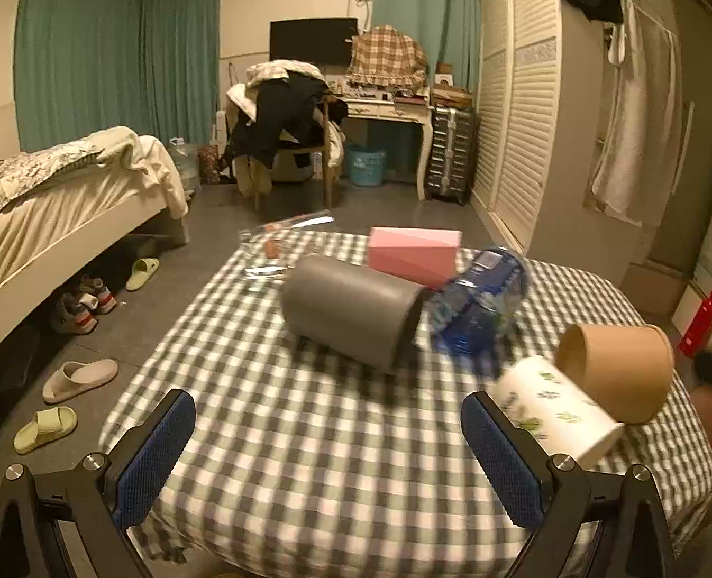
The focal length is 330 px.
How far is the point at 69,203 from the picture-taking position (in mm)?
755

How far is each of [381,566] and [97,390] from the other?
101.1cm

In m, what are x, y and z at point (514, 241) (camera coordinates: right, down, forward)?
(0.806, -0.243, 1.499)

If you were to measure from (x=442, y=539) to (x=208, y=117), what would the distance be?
3.406 m

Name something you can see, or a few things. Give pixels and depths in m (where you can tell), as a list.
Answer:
- blue plastic water bottle (480,304)
- grey cup (350,312): 0.224 m
- pink box (413,254): 0.332 m
- brown paper cup (620,370)
- checked tablecloth (297,447): 0.185 m
- bed (22,235)

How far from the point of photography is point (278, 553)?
0.130 m

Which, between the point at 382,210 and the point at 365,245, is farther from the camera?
the point at 382,210

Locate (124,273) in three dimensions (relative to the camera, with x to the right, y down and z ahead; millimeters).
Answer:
(-1107, -87, 1278)

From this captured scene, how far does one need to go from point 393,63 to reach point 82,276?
7.982ft

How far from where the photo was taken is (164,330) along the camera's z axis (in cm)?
99.3

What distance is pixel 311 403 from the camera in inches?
8.56

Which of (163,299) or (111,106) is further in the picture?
(111,106)

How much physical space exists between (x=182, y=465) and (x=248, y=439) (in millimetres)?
47

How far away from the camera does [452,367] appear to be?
0.848ft

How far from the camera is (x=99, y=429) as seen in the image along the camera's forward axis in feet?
2.045

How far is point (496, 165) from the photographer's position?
5.896 feet

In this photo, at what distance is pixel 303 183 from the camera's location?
2.460m

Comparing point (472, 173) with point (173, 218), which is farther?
point (472, 173)
